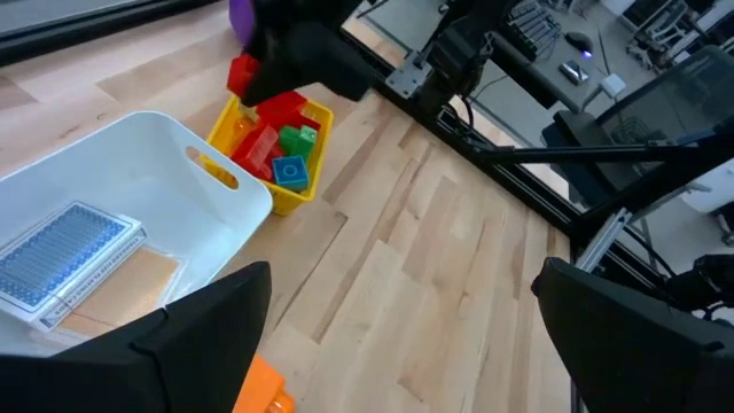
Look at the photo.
In a straight line, how far is the blue cards from the fingertips? A rough figure will do. -> 11 inches
